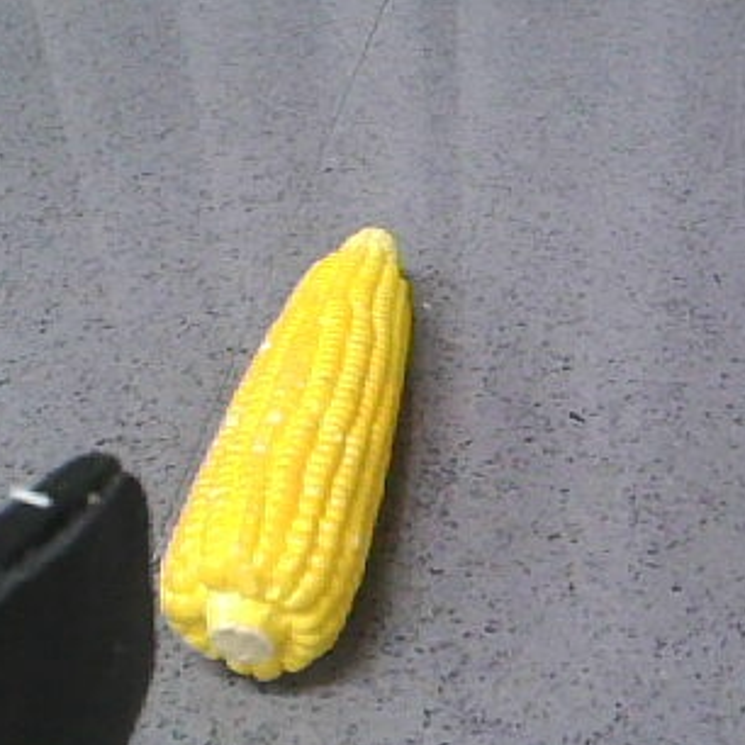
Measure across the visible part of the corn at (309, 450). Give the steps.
Physical size ~ 4.9 cm
Edges: (224, 417), (383, 480)
Apparent size = sqrt((383 - 224)**2 + (480 - 417)**2) = 171 px
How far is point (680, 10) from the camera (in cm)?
68.7
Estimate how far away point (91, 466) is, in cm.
10.8
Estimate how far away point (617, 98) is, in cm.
59.6
